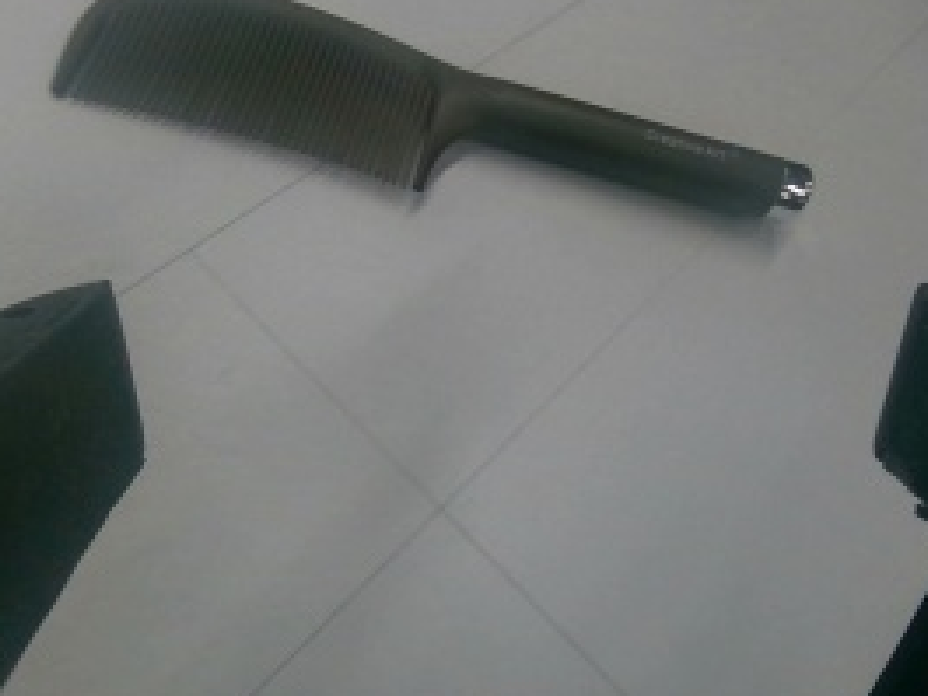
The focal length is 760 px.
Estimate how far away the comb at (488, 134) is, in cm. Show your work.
Physical span ≈ 21.0 cm
Opposite edges: (78, 22), (773, 213)
Span in the image = √((773 − 78)² + (213 − 22)²) = 721 px
Distance = focal length × physical span ÷ span in the image = 760 × 21.0 ÷ 721 = 22.1 cm
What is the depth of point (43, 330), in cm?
7.4
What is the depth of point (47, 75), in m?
0.209
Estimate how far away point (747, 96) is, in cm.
26.6
